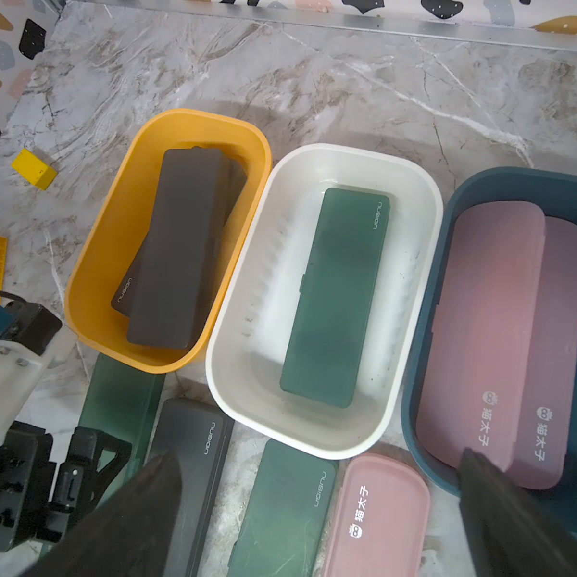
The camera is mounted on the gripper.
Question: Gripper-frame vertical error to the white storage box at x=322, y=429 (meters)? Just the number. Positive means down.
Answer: 0.139

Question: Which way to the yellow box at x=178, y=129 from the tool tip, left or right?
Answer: left

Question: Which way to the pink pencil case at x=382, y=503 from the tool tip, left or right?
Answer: right

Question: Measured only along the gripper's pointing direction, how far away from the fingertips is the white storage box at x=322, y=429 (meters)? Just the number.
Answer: 0.136

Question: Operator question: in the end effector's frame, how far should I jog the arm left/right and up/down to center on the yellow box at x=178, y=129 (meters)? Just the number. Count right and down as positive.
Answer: (-0.164, -0.074)

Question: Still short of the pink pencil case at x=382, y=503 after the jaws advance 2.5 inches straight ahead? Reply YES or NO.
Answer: YES.

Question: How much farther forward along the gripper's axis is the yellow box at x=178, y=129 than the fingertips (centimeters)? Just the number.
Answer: 33.7

